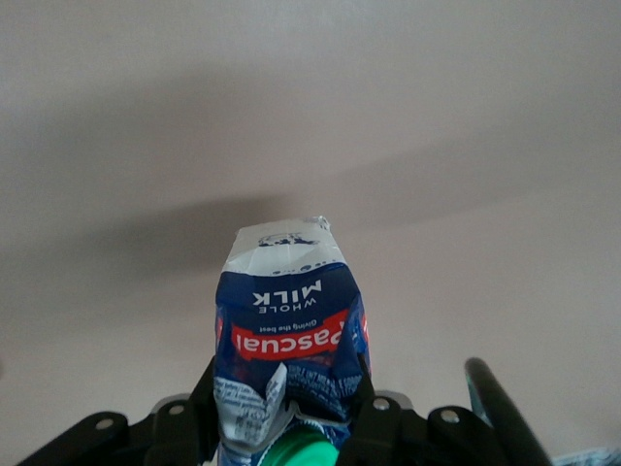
**What depth would a depth sensor at the camera report for the milk? (Use "missing" if it's out of view.)**
Somewhere near 123 mm.

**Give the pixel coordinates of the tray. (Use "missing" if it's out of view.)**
missing

